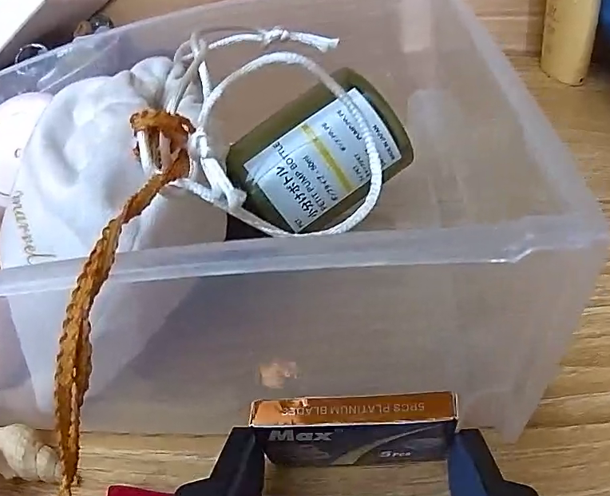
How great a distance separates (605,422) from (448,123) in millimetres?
125

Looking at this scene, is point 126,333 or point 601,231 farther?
point 126,333

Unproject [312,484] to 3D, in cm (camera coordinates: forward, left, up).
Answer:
(12.0, -0.1, -6.2)

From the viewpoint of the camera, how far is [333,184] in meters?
0.153

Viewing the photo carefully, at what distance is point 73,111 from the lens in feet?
0.445

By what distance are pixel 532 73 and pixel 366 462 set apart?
0.258 m

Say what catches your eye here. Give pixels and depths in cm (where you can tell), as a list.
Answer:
- clear bin [200,302]
- blade box [355,430]: 10.3 cm

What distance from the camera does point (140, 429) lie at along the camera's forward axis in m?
0.136

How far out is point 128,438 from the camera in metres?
0.138

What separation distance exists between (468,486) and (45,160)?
138 millimetres

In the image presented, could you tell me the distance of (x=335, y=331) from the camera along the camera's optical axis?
87 mm

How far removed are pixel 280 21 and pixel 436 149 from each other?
0.282ft

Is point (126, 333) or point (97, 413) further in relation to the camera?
point (97, 413)

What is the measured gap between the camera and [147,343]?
0.312 feet

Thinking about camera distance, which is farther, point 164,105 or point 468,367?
point 164,105

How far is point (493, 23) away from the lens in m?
0.282

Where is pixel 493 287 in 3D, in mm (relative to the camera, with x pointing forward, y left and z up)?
(74, -30, -6)

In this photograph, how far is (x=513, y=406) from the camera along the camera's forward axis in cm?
10.5
